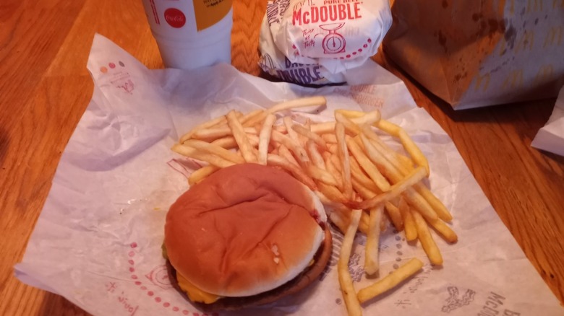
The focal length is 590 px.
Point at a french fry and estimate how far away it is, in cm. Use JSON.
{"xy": [397, 177], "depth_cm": 38.9}
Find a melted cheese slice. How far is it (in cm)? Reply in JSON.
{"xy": [195, 291], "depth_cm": 34.2}
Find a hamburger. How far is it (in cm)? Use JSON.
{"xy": [246, 238], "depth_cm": 34.5}
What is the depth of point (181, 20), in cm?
43.3
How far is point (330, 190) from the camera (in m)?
0.39
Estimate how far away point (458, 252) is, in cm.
38.0
